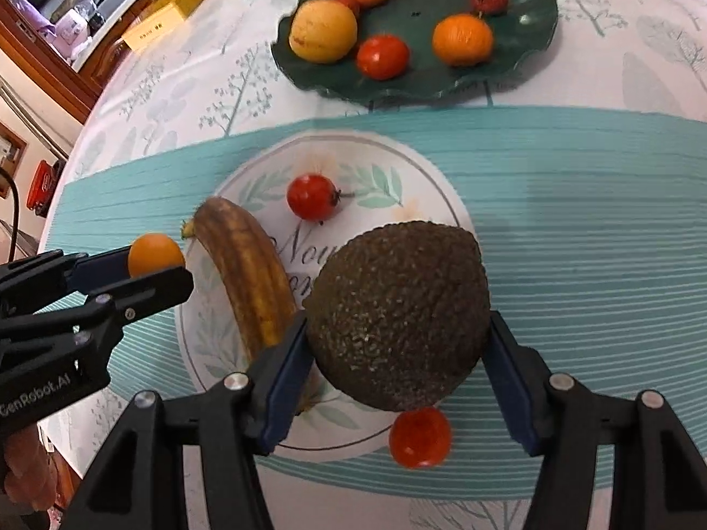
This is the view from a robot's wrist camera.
I need the width of the dark avocado. Use cm. Answer in a sentence.
I'd put it at 5.8 centimetres.
What's the distance from my viewpoint to the red tomato near 383,56, in cm? Tell me briefly.
19.8 centimetres or so.
Work out how far the dark avocado is from the camera's viewpoint. Use cm. Answer in a sentence.
Its depth is about 8.8 centimetres.
